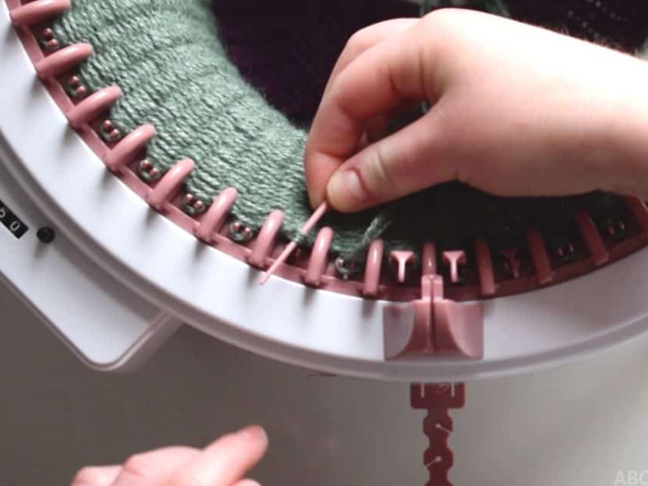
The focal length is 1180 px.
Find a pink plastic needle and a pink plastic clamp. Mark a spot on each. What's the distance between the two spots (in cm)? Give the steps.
Pink plastic needle: at (293, 243), depth ~ 40.6 cm
Pink plastic clamp: at (433, 322), depth ~ 39.0 cm
Difference across the image ~ 5.3 cm
Depth difference = 40.6 - 39.0 = 1.6 cm
Distance = sqrt(difference across the image**2 + depth difference**2) = sqrt(5.3**2 + 1.6**2) = 5.5 cm
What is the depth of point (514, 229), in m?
0.41
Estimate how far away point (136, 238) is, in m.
0.41
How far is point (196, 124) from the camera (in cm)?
41.2
